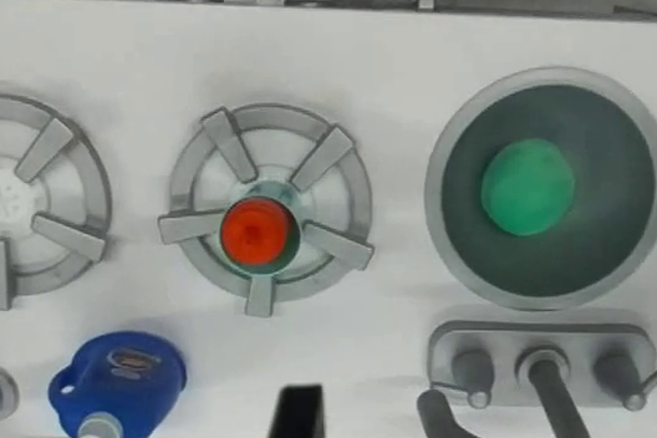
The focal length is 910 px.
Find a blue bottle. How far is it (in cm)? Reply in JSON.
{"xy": [120, 387], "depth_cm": 59.5}
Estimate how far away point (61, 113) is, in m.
0.589
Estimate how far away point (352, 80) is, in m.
0.587
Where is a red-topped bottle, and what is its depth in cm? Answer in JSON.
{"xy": [259, 232], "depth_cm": 56.4}
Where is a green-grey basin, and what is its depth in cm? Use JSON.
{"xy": [632, 234], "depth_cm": 62.3}
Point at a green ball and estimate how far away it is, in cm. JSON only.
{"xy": [526, 188], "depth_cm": 61.3}
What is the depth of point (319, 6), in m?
0.585
